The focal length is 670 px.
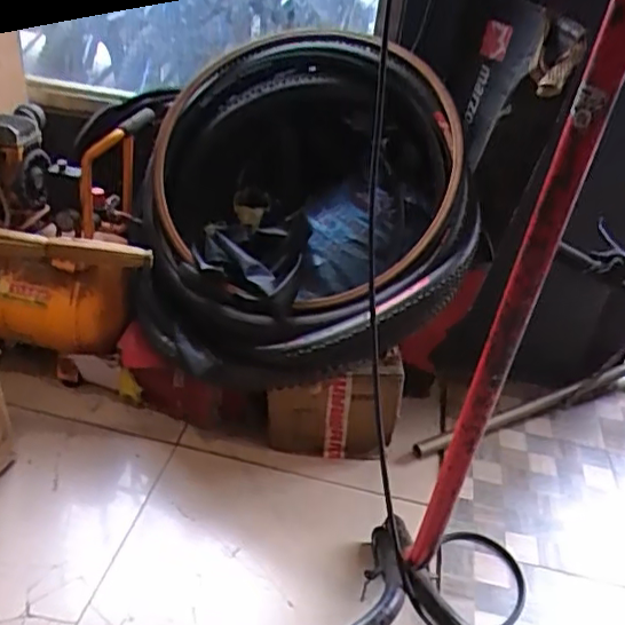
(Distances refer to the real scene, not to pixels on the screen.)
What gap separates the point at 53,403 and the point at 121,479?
0.893ft

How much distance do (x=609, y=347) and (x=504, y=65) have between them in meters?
0.67

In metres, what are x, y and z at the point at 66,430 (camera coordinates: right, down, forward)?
(-0.535, 0.258, 1.453)

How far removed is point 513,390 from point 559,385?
114 millimetres

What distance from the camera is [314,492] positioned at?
1.40 m

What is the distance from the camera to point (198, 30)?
1543 mm

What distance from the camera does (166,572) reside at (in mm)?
1200

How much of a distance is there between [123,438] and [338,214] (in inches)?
26.47

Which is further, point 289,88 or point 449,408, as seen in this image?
point 449,408

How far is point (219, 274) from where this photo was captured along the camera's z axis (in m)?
1.34

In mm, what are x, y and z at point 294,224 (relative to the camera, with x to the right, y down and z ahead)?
(-38, -186, 1413)

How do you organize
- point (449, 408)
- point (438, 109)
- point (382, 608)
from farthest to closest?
point (449, 408), point (438, 109), point (382, 608)

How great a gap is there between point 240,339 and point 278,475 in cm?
31.9

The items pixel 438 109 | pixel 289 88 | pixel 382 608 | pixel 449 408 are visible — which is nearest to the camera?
pixel 382 608

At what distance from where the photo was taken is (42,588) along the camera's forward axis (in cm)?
114.9

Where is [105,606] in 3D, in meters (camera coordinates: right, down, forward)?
(-0.349, 0.497, 1.127)

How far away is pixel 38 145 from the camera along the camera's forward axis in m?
1.41

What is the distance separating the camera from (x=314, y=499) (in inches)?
54.56

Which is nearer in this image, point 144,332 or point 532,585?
point 532,585

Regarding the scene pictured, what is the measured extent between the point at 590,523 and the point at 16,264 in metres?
1.34

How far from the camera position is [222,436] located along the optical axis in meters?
1.50

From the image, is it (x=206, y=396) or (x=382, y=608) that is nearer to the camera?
(x=382, y=608)

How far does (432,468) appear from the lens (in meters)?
1.47
